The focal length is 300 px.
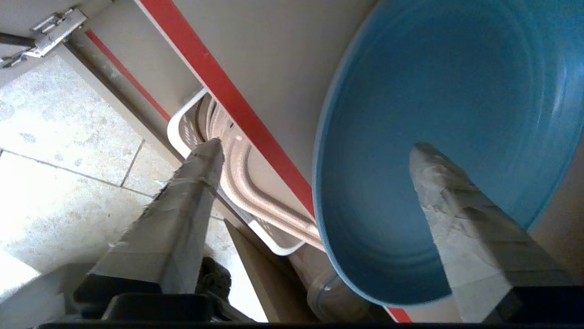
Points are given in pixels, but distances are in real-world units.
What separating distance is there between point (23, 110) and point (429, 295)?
62.4 centimetres

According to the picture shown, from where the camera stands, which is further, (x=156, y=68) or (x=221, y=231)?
(x=221, y=231)

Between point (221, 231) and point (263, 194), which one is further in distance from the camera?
point (221, 231)

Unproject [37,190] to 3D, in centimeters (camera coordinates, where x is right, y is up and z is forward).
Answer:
(-45.0, -4.6, 52.1)

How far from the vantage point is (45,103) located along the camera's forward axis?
489 millimetres

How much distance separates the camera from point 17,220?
52.3 cm

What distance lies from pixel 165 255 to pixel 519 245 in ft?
0.291

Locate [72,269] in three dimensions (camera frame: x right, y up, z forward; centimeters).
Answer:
(-42.7, -20.4, 57.1)

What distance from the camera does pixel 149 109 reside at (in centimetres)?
50.6

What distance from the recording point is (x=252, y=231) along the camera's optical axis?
0.583 meters

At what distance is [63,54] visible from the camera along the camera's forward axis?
1.311 ft

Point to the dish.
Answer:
[434,137]

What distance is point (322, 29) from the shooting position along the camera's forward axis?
0.421ft

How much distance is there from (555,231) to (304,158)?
11.58 inches

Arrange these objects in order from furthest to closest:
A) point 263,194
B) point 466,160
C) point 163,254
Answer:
point 263,194 > point 466,160 > point 163,254

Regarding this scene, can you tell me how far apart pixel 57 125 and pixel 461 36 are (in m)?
0.600

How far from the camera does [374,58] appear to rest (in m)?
0.141

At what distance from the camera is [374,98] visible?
0.155m
